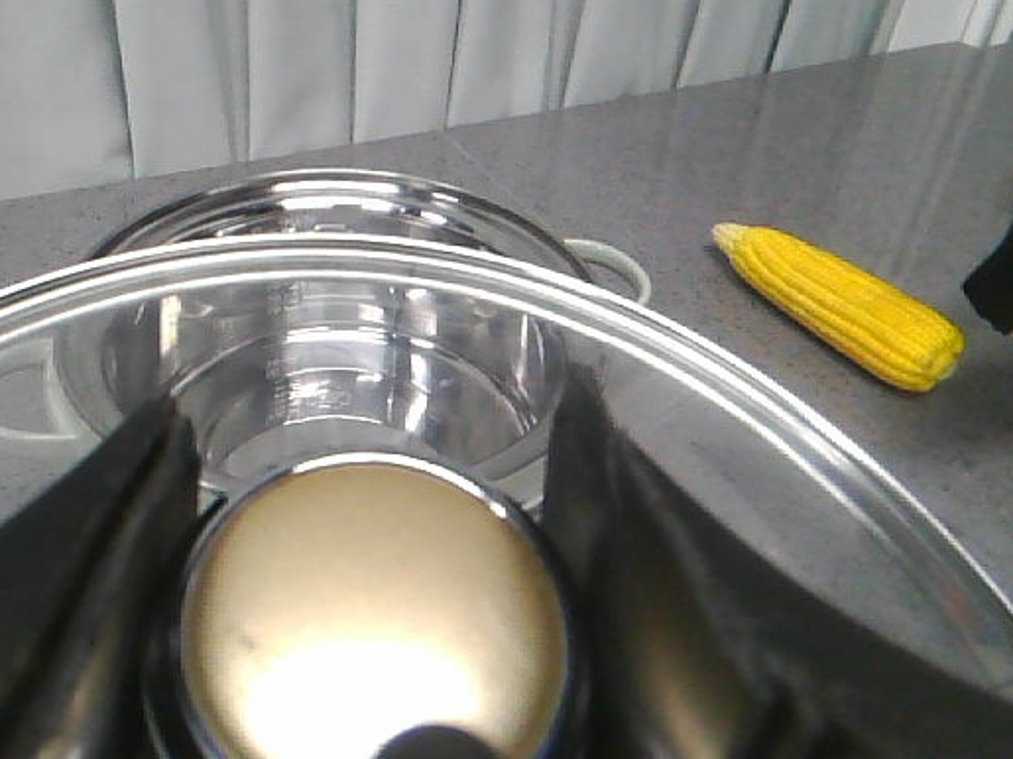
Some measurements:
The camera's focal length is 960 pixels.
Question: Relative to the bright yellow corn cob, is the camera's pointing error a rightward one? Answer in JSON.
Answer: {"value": "no"}

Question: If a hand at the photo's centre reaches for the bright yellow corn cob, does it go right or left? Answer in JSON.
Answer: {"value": "right"}

